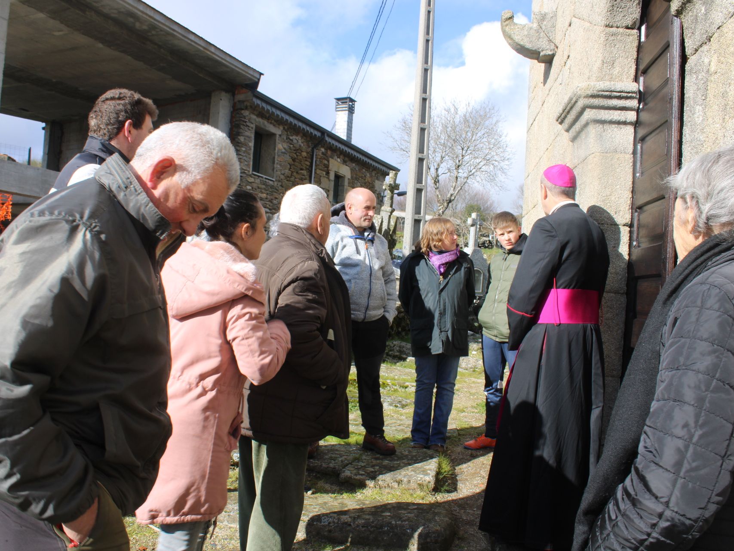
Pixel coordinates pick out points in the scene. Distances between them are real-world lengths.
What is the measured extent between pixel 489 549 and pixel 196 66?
36.0 feet

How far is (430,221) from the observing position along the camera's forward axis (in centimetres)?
447

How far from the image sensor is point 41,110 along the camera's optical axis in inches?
555

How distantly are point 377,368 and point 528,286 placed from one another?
1594 mm

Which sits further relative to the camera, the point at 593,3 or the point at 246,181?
the point at 246,181

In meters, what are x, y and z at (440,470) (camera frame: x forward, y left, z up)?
(3.50, -0.46, -1.22)

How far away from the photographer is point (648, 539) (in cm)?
130

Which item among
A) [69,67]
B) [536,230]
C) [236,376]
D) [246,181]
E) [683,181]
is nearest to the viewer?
[683,181]

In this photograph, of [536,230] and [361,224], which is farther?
[361,224]

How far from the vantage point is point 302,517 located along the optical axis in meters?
2.97

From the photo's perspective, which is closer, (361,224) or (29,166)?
(361,224)

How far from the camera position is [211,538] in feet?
9.27

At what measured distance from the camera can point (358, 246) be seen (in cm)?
387

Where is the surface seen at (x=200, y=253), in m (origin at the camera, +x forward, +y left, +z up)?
(2.01, 0.60, 0.08)

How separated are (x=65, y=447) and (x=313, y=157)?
601 inches

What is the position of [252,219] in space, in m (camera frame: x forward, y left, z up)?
(2.26, 0.46, 0.23)

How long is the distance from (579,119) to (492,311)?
1.76m

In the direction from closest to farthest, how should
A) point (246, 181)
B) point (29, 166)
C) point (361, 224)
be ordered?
1. point (361, 224)
2. point (29, 166)
3. point (246, 181)

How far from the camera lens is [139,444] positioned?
131cm

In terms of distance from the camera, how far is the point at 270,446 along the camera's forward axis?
2.32 m

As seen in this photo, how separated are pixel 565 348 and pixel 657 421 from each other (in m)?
1.34

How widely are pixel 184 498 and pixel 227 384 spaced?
40cm

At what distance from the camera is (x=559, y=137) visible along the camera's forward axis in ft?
13.0
